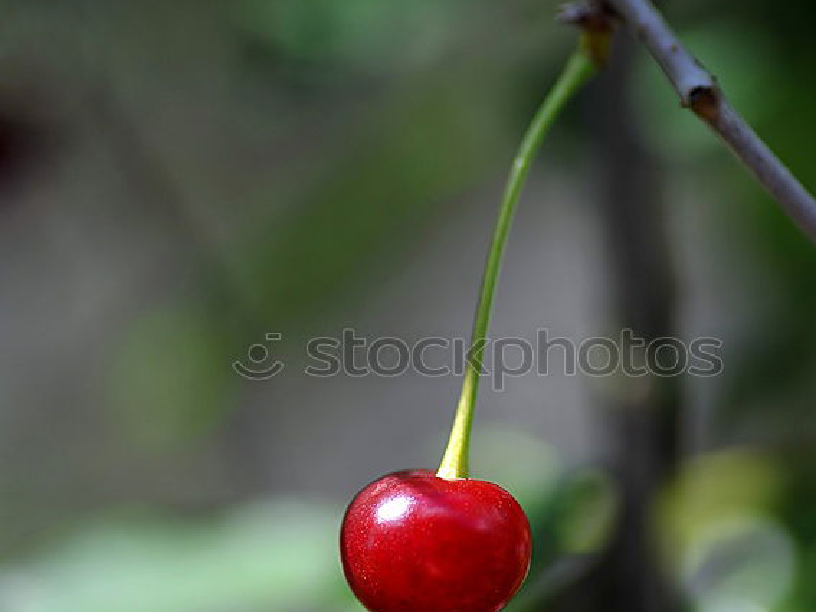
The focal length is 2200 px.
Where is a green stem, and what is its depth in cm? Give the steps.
Location: (497, 249)
Edges: (441, 474), (583, 42)
Apparent size = √((583 − 441)² + (474 − 42)²) = 455 px
Real size ≈ 3.9 cm
Depth = focal length × real size ÷ apparent size = 2200 × 3.9 ÷ 455 = 18.9 cm
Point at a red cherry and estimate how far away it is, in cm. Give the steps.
Location: (435, 547)
Edges: (340, 543), (530, 553)
Apparent size = √((530 − 340)² + (553 − 543)²) = 190 px
Real size ≈ 1.7 cm
Depth = focal length × real size ÷ apparent size = 2200 × 1.7 ÷ 190 = 19.7 cm
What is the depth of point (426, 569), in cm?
18.9
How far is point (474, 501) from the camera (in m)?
0.193
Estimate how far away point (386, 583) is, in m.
0.191
